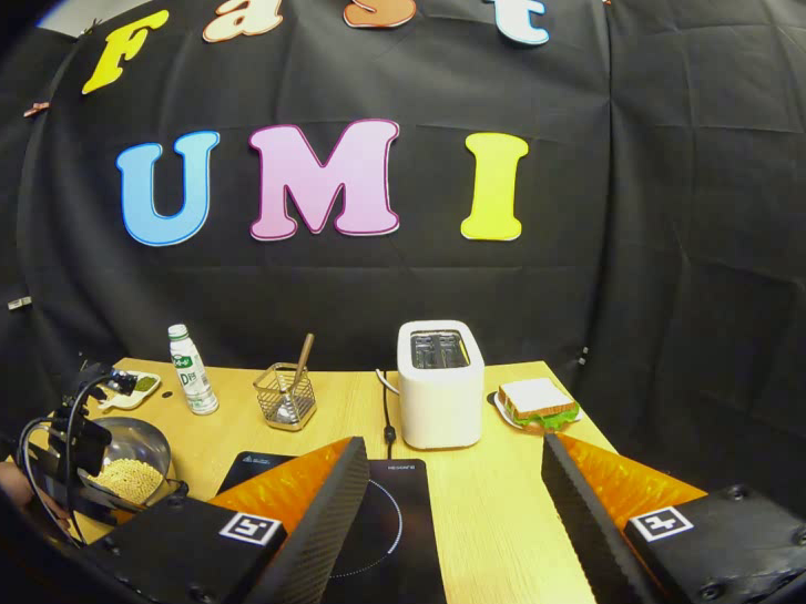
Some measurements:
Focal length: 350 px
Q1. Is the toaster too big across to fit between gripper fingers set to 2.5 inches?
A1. yes

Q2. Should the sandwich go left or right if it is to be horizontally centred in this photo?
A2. left

